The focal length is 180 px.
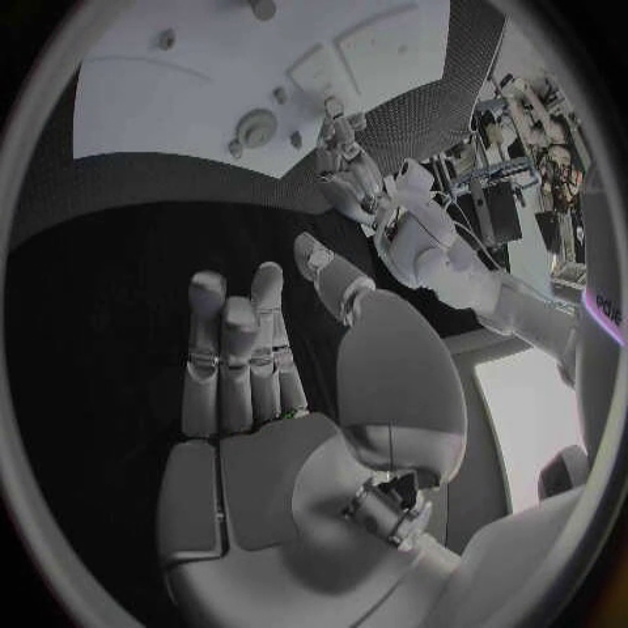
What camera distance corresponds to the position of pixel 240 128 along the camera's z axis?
0.185m

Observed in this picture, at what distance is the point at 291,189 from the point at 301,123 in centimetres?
22.5

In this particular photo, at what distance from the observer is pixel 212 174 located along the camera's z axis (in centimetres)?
25.8

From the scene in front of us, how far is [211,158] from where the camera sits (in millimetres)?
220

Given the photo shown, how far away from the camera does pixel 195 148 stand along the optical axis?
183 millimetres

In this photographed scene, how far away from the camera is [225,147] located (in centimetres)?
21.3

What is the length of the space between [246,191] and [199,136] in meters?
0.203

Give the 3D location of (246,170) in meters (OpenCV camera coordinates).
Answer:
(-0.125, -0.231, 0.297)

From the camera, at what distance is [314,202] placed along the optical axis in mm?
606

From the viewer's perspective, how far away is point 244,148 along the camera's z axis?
0.237m

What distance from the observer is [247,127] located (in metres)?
0.187

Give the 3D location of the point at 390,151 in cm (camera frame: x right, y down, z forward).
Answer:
(23.5, -37.6, 39.4)

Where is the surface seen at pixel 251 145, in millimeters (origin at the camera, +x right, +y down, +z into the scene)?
(-85, -201, 210)

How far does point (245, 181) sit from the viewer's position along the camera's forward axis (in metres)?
0.329
